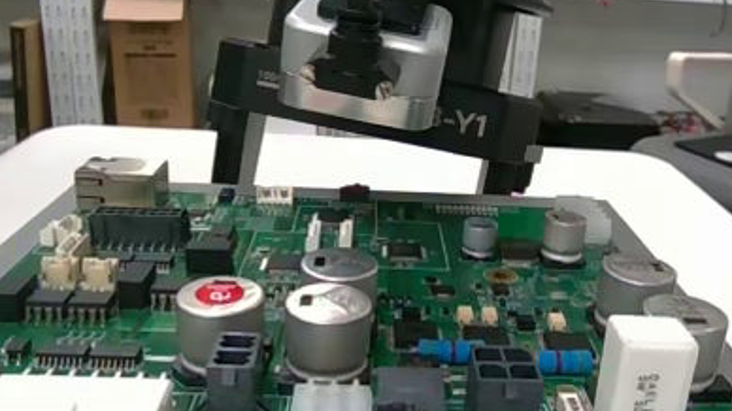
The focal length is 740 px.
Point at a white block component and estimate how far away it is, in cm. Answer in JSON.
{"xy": [644, 378], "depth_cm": 13.3}
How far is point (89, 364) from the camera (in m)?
0.16
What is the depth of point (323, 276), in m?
0.17
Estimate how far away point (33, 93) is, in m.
2.40
